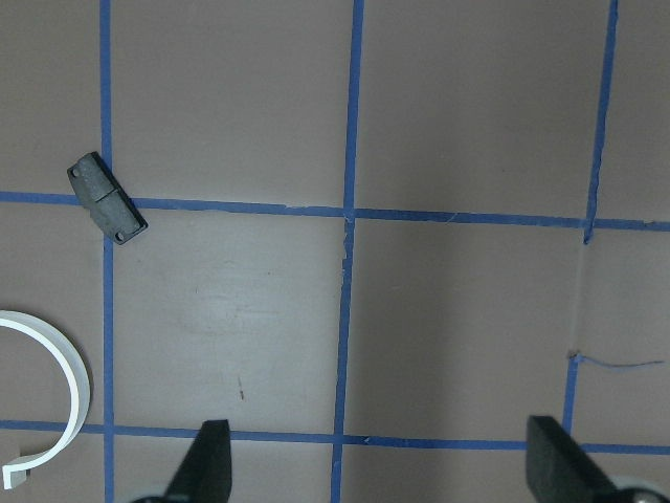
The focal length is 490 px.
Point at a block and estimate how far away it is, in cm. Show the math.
Pixel: (106, 197)
Opposite edges: (77, 161), (132, 237)
Size in the image = sqrt((132 - 77)^2 + (237 - 161)^2) = 94 px
Physical size: about 8.9 cm
Depth = focal length * physical size / size in the image = 490 * 8.9 / 94 = 46.4 cm
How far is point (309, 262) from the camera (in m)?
0.49
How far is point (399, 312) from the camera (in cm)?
49.9
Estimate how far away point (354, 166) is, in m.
0.48
